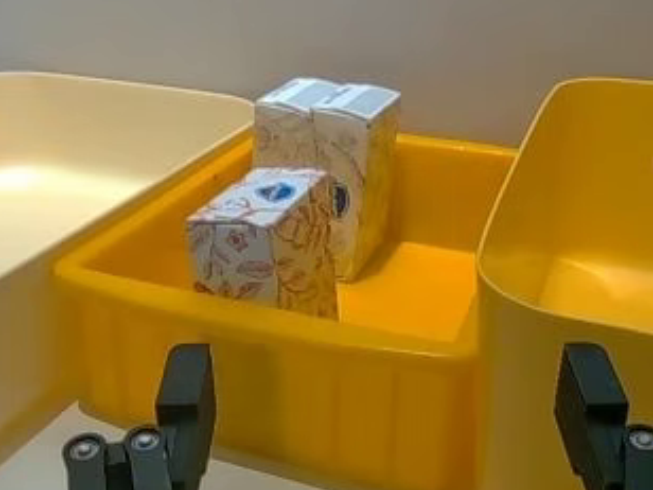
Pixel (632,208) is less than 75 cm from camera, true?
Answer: Yes.
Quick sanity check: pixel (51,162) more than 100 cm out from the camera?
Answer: No.
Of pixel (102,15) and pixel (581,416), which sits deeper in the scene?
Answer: Pixel (102,15).
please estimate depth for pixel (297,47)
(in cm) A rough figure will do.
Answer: About 54 cm.
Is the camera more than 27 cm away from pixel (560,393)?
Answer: No.
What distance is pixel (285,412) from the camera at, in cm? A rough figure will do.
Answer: About 33 cm.
